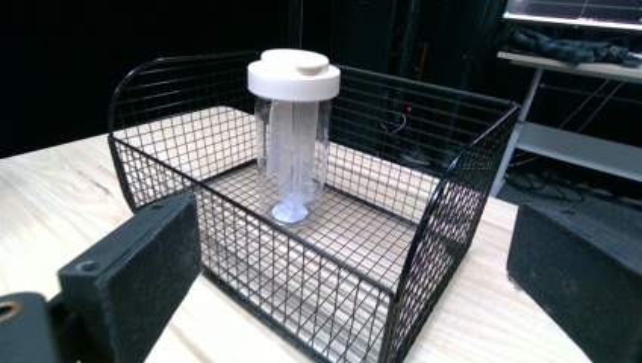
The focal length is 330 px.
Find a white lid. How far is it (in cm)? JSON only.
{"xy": [292, 74], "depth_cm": 27.3}
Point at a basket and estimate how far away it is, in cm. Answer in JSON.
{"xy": [395, 256], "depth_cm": 34.7}
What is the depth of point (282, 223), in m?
0.362
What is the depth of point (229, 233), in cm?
36.2
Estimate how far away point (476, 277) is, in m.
0.330
